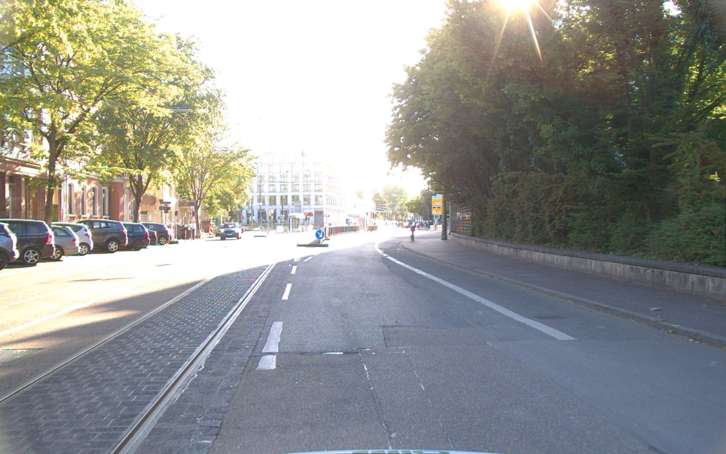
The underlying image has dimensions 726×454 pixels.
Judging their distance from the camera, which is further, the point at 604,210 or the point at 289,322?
the point at 604,210

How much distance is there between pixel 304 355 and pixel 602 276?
11.0 meters

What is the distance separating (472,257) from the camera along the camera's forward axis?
2650 cm

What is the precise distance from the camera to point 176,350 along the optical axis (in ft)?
25.1

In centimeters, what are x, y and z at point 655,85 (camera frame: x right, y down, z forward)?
(713, -327, 1520)

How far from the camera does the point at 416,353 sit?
7381 mm

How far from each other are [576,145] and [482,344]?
32.1 feet

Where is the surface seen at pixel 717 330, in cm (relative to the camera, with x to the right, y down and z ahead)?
(487, 143, 853)

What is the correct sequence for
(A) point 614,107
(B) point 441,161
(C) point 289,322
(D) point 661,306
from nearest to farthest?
1. (C) point 289,322
2. (D) point 661,306
3. (A) point 614,107
4. (B) point 441,161

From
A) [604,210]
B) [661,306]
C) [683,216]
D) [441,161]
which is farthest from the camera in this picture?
[441,161]

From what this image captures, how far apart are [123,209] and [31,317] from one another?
43.7m

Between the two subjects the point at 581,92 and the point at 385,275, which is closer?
the point at 581,92

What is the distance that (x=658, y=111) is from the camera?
51.8 feet

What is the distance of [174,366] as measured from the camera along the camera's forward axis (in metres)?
6.69

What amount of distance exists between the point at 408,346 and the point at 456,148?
1146 inches

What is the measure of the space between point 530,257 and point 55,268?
17915mm

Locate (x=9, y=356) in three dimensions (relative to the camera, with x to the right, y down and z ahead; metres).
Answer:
(-4.34, 1.54, 7.36)

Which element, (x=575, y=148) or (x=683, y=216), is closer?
(x=683, y=216)

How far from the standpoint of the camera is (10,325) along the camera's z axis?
31.3ft

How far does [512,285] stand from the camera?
15.6 metres

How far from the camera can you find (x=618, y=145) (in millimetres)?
17214

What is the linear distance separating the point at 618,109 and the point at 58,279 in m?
16.3

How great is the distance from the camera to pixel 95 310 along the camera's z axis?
11267 mm
